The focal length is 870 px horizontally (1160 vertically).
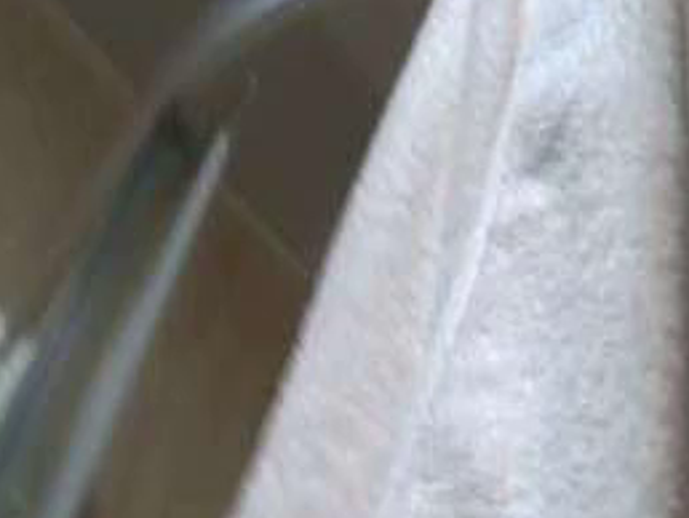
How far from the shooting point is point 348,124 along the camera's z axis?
45.05 inches

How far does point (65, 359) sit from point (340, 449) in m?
0.36

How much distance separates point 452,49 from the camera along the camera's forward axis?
39.7cm

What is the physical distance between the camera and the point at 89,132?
46.65 inches

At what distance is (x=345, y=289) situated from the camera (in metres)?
0.33

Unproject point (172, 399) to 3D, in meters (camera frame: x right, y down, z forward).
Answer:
(-0.209, 0.133, 1.111)

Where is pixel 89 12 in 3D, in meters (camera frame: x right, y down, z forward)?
(-0.313, -0.228, 1.187)

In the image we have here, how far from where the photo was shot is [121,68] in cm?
121.3

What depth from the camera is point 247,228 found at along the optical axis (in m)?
1.26

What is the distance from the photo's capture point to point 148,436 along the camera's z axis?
1072mm

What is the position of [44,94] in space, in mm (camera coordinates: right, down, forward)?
(-364, -147, 1164)

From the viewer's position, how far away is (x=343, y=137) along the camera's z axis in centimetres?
115.6

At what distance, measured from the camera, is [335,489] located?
0.27 m
